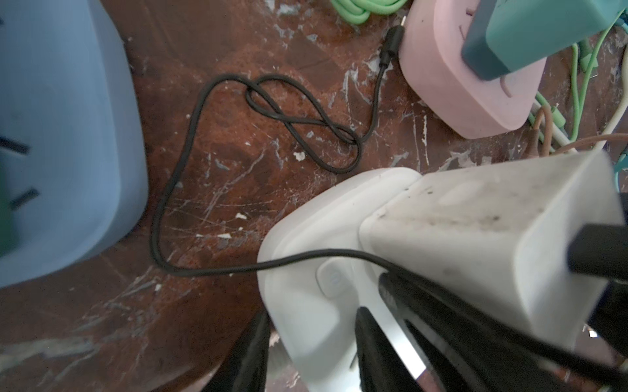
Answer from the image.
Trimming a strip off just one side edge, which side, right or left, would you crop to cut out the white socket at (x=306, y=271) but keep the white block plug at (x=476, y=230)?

left

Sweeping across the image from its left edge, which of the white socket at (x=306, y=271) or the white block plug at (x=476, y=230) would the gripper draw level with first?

the white socket

